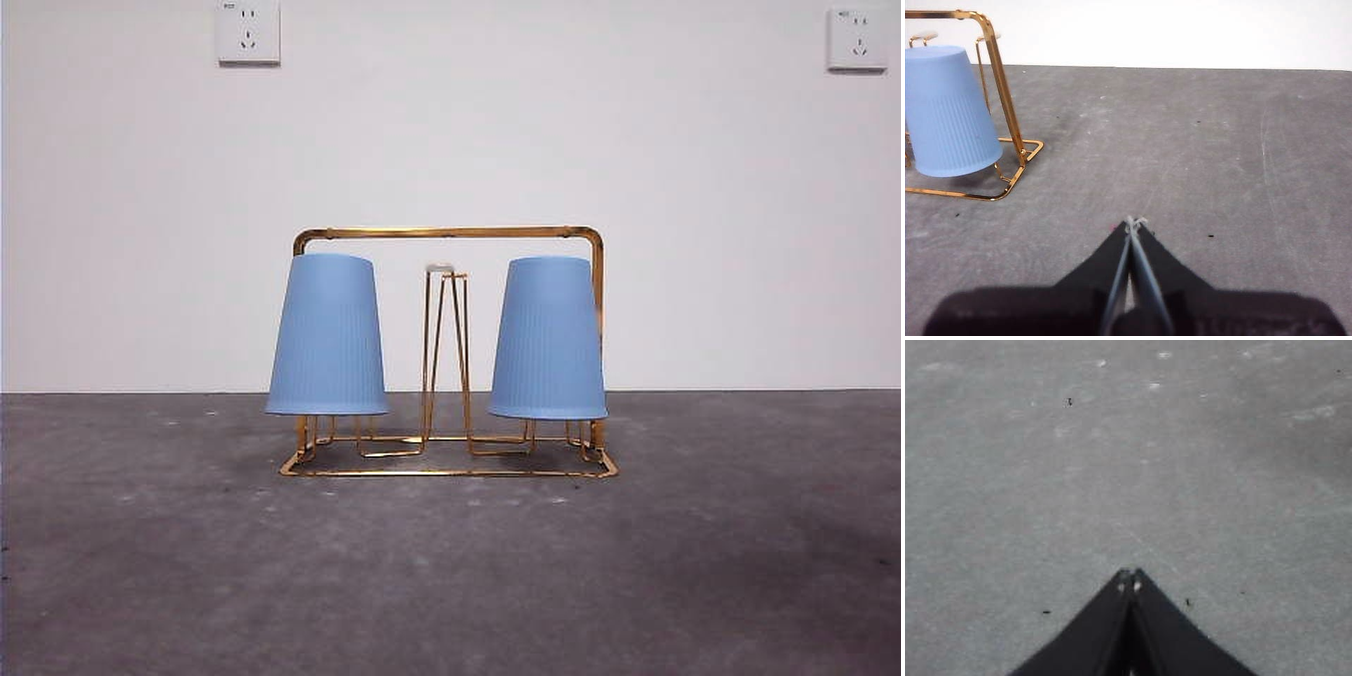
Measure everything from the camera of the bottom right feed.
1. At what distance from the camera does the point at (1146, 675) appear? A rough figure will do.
4 inches.
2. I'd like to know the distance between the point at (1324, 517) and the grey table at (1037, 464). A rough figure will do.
I get 8 inches.
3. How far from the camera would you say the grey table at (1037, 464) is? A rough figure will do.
The depth is 16 inches.
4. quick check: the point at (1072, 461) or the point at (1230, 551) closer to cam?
Should be the point at (1230, 551).
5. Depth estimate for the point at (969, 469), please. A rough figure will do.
Roughly 16 inches from the viewpoint.
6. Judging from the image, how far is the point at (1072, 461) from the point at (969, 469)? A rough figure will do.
roughly 3 inches
